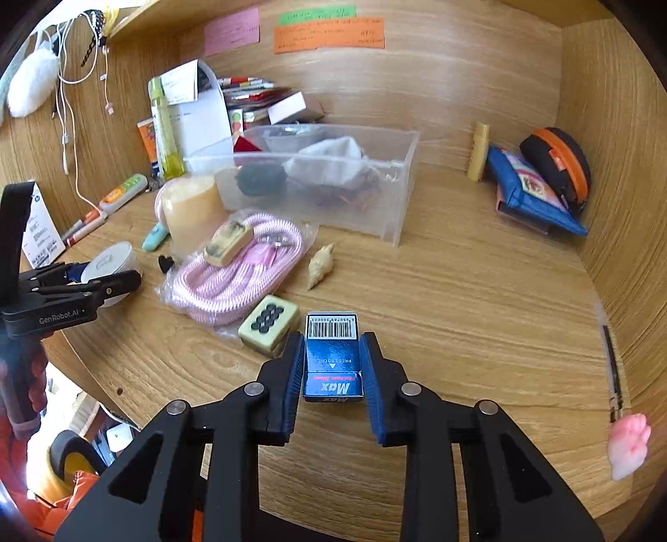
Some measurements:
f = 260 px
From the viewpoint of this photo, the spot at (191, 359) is 5.8 inches away.
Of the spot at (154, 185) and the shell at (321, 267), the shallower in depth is the shell at (321, 267).
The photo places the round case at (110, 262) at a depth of 6.8 inches.
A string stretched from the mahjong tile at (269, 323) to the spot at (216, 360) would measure 1.7 inches.
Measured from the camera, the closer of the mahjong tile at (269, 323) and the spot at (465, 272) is the mahjong tile at (269, 323).
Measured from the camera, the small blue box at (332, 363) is 4.3 inches away.
